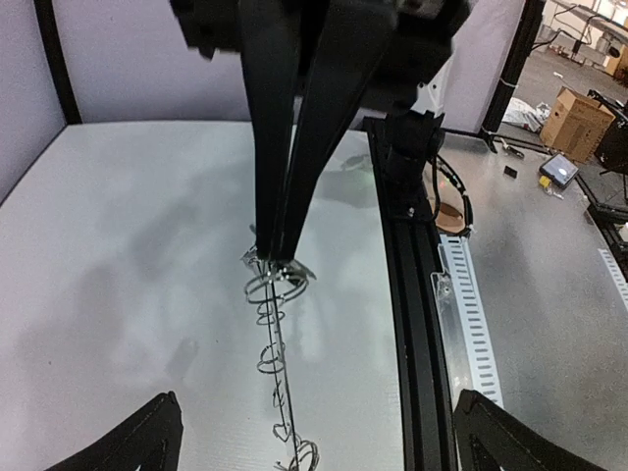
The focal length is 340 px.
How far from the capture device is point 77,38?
1.758ft

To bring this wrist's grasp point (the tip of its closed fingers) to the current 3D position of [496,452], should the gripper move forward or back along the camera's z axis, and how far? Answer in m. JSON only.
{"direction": "back", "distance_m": 0.028}

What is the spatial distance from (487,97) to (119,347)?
2.657ft

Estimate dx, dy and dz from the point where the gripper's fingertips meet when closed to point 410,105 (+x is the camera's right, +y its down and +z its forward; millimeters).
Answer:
(41, -110, 39)

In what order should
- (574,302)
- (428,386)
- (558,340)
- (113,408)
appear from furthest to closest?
1. (574,302)
2. (558,340)
3. (428,386)
4. (113,408)

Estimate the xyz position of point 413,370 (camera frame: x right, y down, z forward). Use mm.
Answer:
(119, 149, 345)

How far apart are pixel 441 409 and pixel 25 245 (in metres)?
0.626

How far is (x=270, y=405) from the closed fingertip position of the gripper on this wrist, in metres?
0.251

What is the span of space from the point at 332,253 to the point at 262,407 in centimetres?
21.8

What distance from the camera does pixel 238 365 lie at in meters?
0.336

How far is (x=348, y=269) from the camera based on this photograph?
0.432 metres

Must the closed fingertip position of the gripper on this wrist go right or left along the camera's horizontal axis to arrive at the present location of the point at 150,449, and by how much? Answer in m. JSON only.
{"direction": "left", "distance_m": 0.046}

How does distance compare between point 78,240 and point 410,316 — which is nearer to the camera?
point 410,316

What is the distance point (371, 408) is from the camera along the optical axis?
316 millimetres

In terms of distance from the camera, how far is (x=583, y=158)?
224.7 cm

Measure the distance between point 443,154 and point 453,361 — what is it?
1.406 ft

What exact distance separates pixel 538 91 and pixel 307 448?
400.4cm

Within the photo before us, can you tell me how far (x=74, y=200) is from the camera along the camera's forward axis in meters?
0.477

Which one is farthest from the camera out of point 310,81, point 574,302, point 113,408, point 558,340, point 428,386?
point 574,302

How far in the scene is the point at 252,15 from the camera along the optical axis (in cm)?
7.7

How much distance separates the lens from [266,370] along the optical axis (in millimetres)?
336

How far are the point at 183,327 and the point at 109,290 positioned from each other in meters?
0.117

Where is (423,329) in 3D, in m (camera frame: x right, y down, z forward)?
(0.140, 0.111, 0.380)

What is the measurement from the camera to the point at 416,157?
47.5cm

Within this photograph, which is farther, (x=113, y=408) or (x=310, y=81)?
(x=113, y=408)

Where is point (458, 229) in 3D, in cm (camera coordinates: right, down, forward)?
(23.6, -1.2, 49.1)

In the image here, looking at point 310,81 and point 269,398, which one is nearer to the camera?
point 310,81
